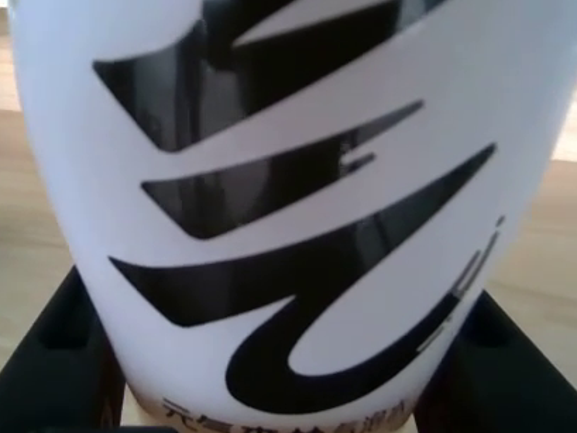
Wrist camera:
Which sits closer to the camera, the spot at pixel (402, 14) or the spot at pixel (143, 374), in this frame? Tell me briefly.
Should be the spot at pixel (402, 14).
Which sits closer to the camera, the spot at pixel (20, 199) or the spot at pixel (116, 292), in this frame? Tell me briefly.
Should be the spot at pixel (116, 292).
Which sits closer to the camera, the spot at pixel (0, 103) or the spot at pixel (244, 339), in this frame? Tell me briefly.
Should be the spot at pixel (244, 339).
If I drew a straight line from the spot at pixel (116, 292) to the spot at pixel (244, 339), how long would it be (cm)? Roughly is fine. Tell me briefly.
2 centimeters
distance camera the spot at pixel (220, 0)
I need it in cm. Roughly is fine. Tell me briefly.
Roughly 4 centimeters.
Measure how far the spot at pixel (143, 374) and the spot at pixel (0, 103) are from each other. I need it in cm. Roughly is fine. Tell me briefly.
About 65 centimeters apart.
